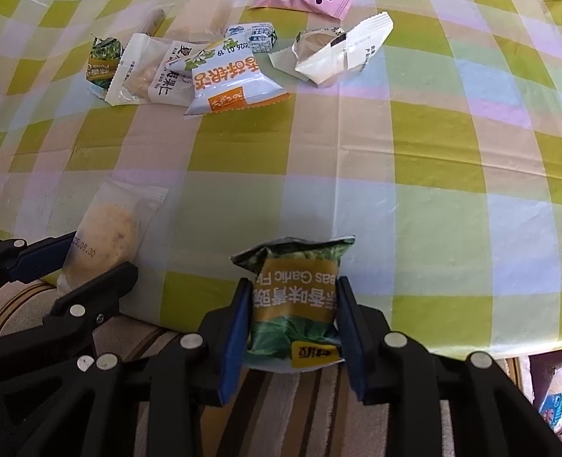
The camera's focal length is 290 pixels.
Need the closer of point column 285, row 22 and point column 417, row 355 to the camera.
point column 417, row 355
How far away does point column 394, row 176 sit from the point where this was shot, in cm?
14.1
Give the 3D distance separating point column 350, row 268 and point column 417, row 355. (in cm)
6.6
